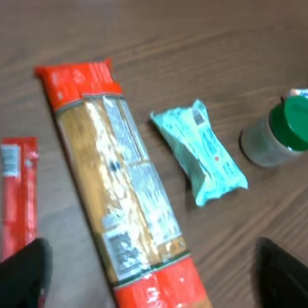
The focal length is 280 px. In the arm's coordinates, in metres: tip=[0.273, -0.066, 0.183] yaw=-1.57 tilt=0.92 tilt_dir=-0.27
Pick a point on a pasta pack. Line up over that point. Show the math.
Pasta pack: pixel (118, 197)
Where the gripper would land: (78, 267)
Offset right in the picture ~ 0.028 m
Offset up in the picture ~ 0.062 m
Picture right, in the arm's axes = (cos(yaw), sin(yaw)) = (cos(-1.57), sin(-1.57)) = (0.001, -1.000)
Picture up, in the arm's axes = (-sin(yaw), cos(yaw)) = (1.000, 0.001)
Move = offset right * picture right + offset up * picture up = 0.028 * (0.001, -1.000) + 0.062 * (1.000, 0.001) = (0.062, -0.028) m
New position = tip + move = (0.273, -0.066) + (0.062, -0.028) = (0.335, -0.094) m
Length of the move = sqrt(0.062**2 + (-0.028)**2) = 0.068 m
Lined up to begin with (within 0.02 m)? 0.068 >= 0.02, so no
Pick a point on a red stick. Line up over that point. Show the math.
Red stick: pixel (18, 197)
Where the gripper would land: (78, 267)
Offset right in the picture ~ -0.062 m
Offset up in the picture ~ 0.058 m
Picture right, in the arm's axes = (cos(yaw), sin(yaw)) = (cos(-1.57), sin(-1.57)) = (0.001, -1.000)
Picture up, in the arm's axes = (-sin(yaw), cos(yaw)) = (1.000, 0.001)
Move = offset right * picture right + offset up * picture up = -0.062 * (0.001, -1.000) + 0.058 * (1.000, 0.001) = (0.058, 0.062) m
New position = tip + move = (0.273, -0.066) + (0.058, 0.062) = (0.331, -0.004) m
Length of the move = sqrt(0.058**2 + 0.062**2) = 0.085 m
Lined up to begin with (within 0.02 m)? 0.085 >= 0.02, so no
